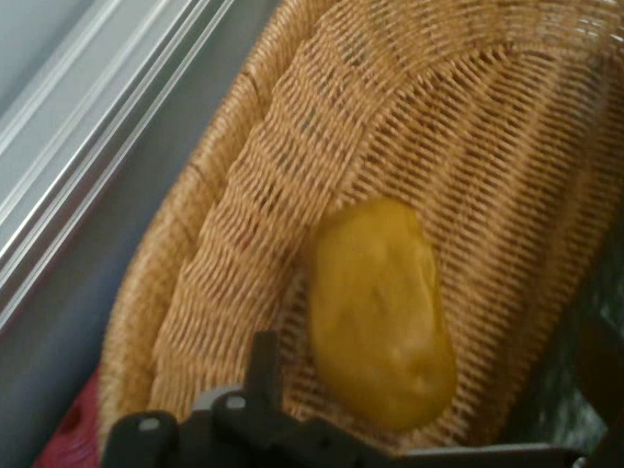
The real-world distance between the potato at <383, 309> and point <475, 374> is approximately 66 mm.
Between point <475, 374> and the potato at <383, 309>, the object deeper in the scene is point <475, 374>.
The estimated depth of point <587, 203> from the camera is 314 mm.
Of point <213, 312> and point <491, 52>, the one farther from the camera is point <491, 52>.
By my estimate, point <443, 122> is 333 mm from the camera.
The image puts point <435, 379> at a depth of 245 mm.
